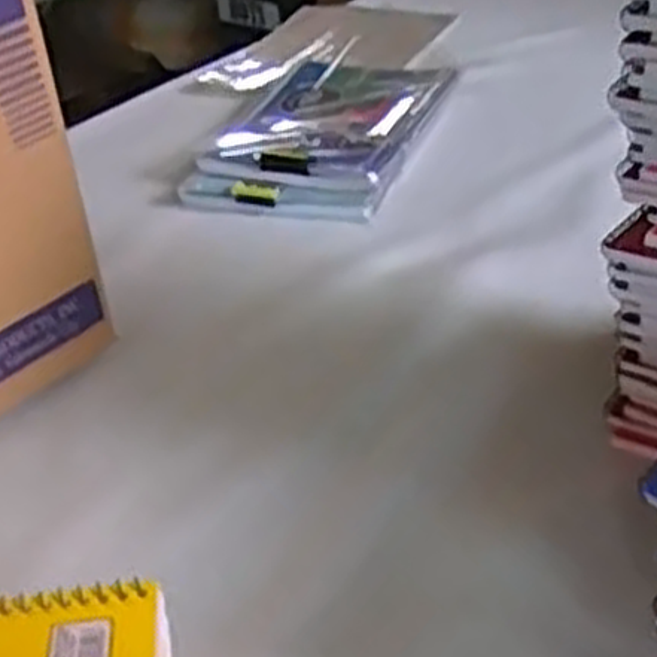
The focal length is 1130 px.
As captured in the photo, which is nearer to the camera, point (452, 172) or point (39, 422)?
point (39, 422)

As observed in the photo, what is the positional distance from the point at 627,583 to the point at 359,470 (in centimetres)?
15.5

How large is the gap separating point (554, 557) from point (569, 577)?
1.4 cm

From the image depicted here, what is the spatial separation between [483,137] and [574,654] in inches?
21.38

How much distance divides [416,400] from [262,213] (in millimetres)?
270

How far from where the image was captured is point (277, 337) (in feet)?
2.425

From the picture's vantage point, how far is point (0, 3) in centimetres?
60.5

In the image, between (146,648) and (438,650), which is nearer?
(146,648)

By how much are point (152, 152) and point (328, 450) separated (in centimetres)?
48.9

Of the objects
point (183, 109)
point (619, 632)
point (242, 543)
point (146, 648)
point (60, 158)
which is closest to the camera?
point (146, 648)

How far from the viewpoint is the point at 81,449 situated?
0.659 m

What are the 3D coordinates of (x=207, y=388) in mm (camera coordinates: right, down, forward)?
(-75, 37, 701)

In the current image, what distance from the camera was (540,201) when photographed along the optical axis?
867 mm

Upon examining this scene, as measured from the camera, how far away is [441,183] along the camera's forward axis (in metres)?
0.899

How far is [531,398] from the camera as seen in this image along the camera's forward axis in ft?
2.176

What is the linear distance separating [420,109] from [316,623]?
0.567 m

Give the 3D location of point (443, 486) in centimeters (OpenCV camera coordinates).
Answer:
(6.1, 8.4, 59.7)

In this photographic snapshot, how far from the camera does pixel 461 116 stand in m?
0.984

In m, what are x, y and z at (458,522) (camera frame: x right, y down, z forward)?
(0.067, 0.099, 0.575)

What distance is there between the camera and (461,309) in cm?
76.0

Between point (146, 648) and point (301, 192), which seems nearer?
point (146, 648)

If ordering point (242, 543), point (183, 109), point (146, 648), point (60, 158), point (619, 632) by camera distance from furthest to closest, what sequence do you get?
point (183, 109) → point (60, 158) → point (242, 543) → point (619, 632) → point (146, 648)

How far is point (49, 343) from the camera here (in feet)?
2.239
